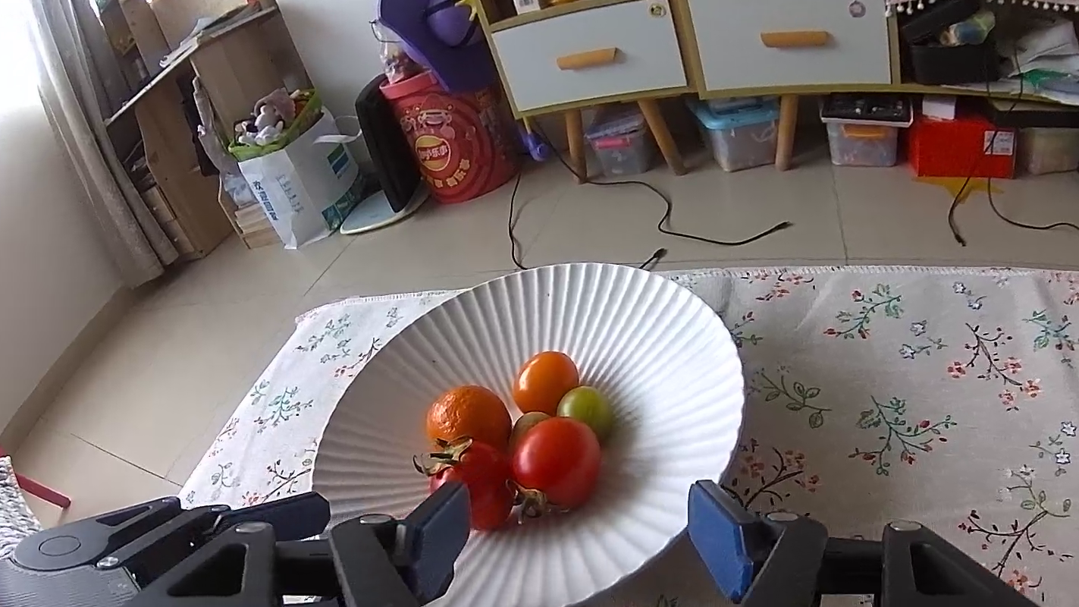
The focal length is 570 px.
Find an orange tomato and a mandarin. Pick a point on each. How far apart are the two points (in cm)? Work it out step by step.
Orange tomato: at (547, 380), depth ≈ 26.8 cm
Mandarin: at (468, 416), depth ≈ 24.7 cm
Difference in the image plane ≈ 3.7 cm
Depth difference = 26.8 - 24.7 = 2.1 cm
Straight-line distance = √(difference in the image plane² + depth difference²) = √(3.7² + 2.1²) = 4.3 cm
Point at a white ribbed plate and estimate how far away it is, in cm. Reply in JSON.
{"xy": [657, 331], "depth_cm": 27.4}
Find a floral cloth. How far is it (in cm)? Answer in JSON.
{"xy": [963, 393], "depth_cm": 23.0}
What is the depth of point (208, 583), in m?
0.067
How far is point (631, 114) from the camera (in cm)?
109.3
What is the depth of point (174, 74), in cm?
129.1
